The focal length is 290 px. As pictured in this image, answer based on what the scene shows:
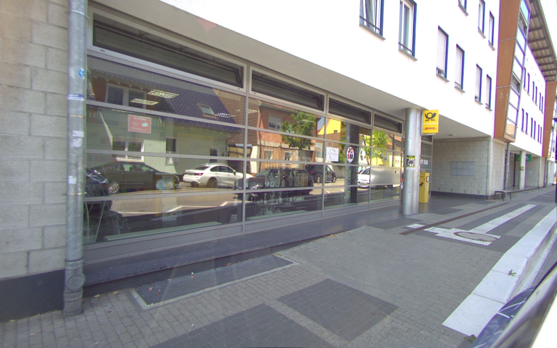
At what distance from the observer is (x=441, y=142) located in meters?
15.6

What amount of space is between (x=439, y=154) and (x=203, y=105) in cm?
1343

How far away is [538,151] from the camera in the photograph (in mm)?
24331

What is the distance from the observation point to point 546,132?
1069 inches

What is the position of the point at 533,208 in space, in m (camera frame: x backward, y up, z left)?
(-10.72, -1.35, -9.63)

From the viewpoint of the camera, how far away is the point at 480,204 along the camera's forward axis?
38.0 feet

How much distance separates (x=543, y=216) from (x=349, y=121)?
676 cm

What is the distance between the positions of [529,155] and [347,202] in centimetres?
2462

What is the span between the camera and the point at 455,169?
15.1m

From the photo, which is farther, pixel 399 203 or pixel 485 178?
pixel 485 178

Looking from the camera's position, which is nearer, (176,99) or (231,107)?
(176,99)

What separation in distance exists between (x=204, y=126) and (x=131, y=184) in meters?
4.64

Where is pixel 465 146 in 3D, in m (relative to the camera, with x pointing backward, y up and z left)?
(-14.76, 1.18, -9.79)

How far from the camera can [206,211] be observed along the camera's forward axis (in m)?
8.57

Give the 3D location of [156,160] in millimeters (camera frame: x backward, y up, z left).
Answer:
(-8882, 292, 3637)

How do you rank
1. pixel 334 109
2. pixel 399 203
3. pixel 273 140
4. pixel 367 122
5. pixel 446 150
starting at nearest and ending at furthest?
pixel 273 140 → pixel 334 109 → pixel 367 122 → pixel 399 203 → pixel 446 150

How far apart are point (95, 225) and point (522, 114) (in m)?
24.1

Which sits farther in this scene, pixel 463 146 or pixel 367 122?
pixel 463 146

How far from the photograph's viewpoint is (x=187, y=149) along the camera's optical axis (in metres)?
10.9

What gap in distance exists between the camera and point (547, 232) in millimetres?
6437

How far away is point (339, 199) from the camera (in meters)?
8.79

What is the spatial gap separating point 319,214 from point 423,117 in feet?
14.9

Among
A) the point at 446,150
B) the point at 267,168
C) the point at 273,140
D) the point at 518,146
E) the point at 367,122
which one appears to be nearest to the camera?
the point at 267,168
